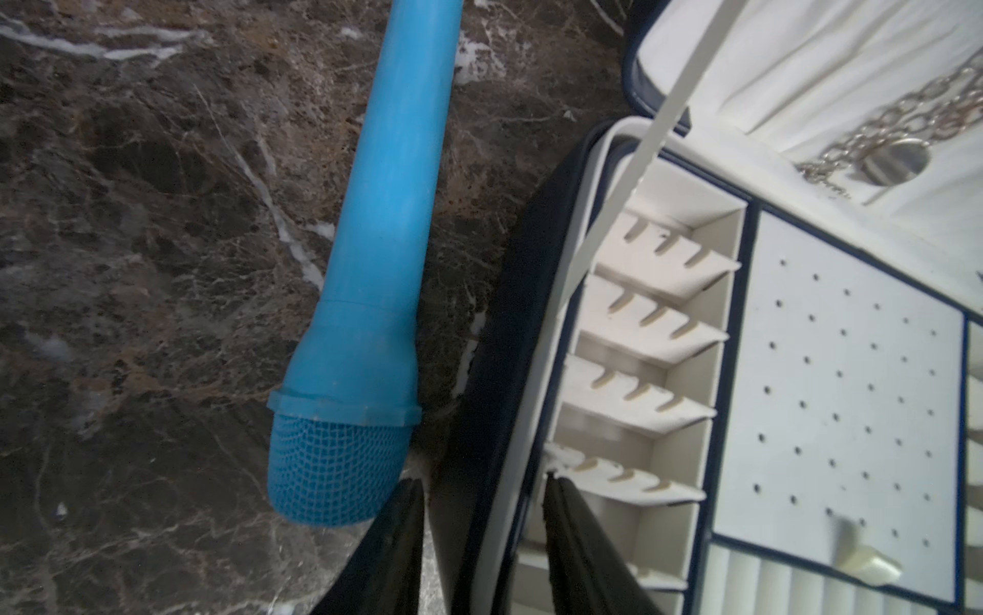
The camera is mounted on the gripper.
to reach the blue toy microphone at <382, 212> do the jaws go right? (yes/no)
No
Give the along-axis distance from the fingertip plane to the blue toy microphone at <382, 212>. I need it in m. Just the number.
0.061
